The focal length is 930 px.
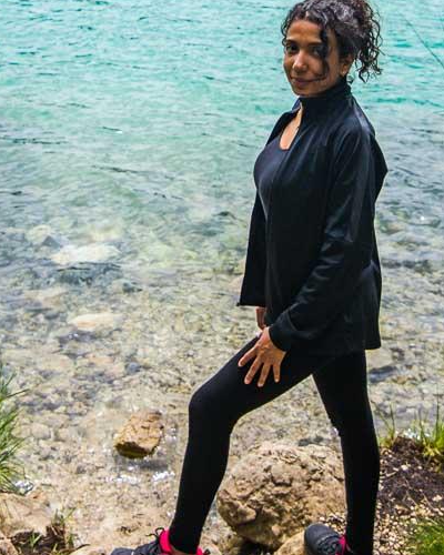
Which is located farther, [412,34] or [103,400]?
[412,34]

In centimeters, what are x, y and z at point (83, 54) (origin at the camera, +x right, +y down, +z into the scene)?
(-223, -358, 1471)

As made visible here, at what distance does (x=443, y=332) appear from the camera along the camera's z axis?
664 cm

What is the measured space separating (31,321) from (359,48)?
13.7 feet

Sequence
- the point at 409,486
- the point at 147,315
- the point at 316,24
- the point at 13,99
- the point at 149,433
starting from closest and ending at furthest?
the point at 316,24 < the point at 409,486 < the point at 149,433 < the point at 147,315 < the point at 13,99

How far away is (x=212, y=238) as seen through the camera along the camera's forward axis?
815 cm

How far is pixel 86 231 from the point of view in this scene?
27.2ft

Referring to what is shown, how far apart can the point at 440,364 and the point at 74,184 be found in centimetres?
457

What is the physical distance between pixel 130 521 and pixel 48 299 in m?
2.64

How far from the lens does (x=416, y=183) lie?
943 centimetres

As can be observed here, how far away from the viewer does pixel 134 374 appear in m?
6.14

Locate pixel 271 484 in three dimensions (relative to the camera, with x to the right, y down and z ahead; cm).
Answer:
(22, 91, 426)

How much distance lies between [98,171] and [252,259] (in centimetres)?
656

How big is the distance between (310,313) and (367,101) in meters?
9.73

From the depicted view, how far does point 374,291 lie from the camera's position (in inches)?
127

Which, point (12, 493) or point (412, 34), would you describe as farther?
point (412, 34)

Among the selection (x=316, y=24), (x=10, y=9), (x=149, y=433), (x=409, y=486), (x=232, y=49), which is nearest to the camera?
(x=316, y=24)

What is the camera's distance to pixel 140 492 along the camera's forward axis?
5092 mm

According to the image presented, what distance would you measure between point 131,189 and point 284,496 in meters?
5.54

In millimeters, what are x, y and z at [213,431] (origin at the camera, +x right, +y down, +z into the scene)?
(-30, 534, 3346)

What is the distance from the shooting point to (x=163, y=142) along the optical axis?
10848 mm

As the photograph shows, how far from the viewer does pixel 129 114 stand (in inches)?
469
